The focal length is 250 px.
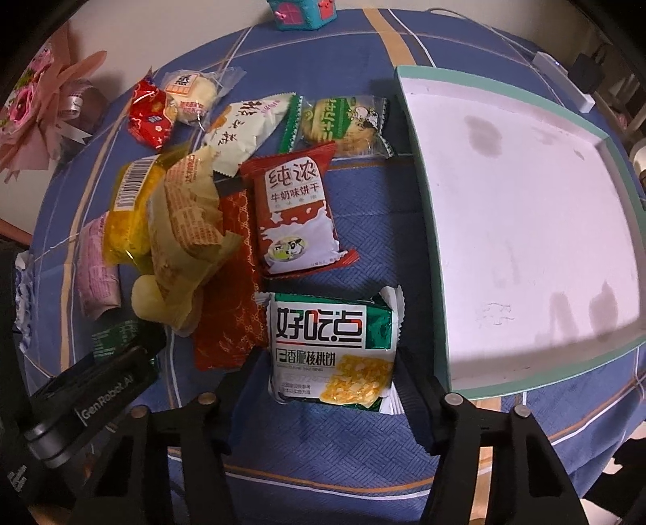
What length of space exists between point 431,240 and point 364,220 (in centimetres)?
4.3

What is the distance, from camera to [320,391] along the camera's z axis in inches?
4.25

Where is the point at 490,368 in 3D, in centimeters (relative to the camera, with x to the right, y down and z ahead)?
(9.8, 5.1, 11.9)

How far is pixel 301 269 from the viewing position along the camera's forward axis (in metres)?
0.13

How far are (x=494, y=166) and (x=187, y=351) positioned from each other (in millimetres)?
256

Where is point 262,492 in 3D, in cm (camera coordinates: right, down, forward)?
(-4.4, 14.4, 12.3)

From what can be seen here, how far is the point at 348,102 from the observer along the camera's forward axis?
0.14 metres

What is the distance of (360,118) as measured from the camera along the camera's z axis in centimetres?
13.9

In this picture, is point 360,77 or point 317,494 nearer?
point 317,494

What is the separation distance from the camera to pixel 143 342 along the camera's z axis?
0.409 ft

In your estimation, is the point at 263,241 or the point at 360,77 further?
the point at 360,77

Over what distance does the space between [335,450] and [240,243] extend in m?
0.13

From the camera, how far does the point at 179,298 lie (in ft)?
0.37

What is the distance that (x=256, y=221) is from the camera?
0.427ft

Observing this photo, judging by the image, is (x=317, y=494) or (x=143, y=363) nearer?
(x=143, y=363)

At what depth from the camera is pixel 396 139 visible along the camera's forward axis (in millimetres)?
152

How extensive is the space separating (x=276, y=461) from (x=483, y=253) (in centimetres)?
18.4

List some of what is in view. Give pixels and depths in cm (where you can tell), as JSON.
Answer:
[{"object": "pink bouquet", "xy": [36, 105]}, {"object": "orange wafer packet", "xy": [189, 226], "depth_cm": 10.2}, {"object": "red milk biscuit packet", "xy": [294, 210], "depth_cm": 12.7}, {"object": "red patterned packet", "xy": [229, 282], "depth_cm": 13.8}, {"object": "green-and-white walnut biscuit packet", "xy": [333, 347], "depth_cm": 10.9}, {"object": "teal toy house", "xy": [303, 11]}]
